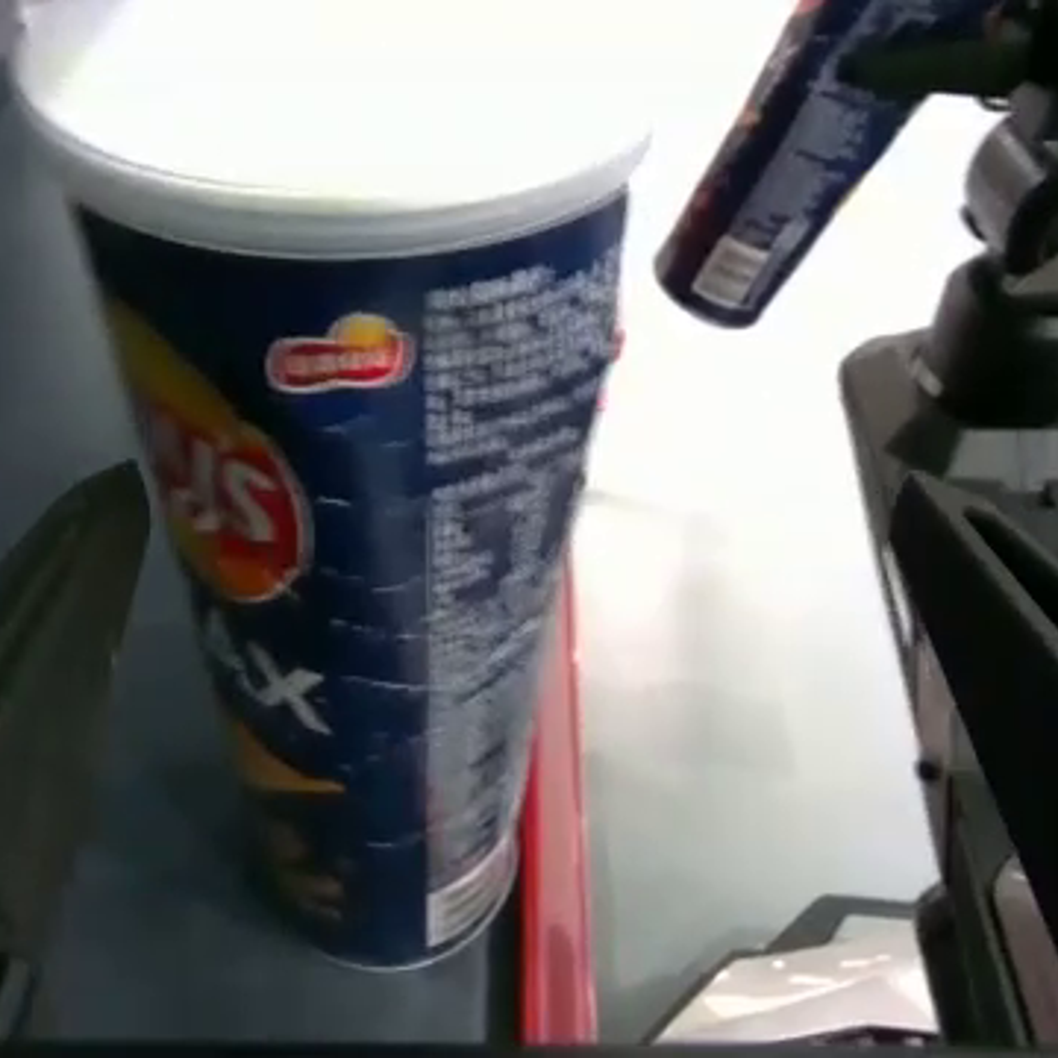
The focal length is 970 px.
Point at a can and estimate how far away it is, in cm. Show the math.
Position in the image: (818, 130)
Edges: (752, 89), (863, 172)
Span in the image = sqrt((863 - 752)^2 + (172 - 89)^2) = 139 px
Actual span ≈ 5.8 cm
Distance from the camera = focal length * actual span / span in the image = 970 * 5.8 / 139 = 40.5 cm
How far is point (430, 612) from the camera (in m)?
0.146
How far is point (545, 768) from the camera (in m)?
0.270
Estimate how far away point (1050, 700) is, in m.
0.095
